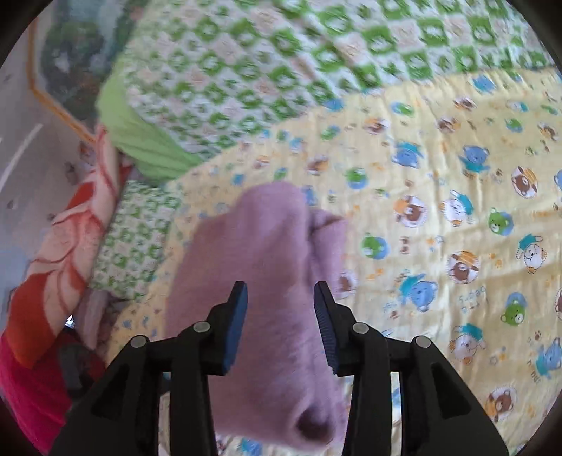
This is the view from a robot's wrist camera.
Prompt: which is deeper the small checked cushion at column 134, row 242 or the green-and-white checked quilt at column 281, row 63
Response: The small checked cushion

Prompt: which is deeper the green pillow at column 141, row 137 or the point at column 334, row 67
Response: The green pillow at column 141, row 137

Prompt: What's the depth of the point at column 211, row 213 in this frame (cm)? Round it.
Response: 38 centimeters

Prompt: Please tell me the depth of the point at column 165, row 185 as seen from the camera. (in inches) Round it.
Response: 22 inches

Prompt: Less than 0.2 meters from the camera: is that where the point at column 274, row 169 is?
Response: No

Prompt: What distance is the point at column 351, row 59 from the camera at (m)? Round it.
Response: 0.20 meters

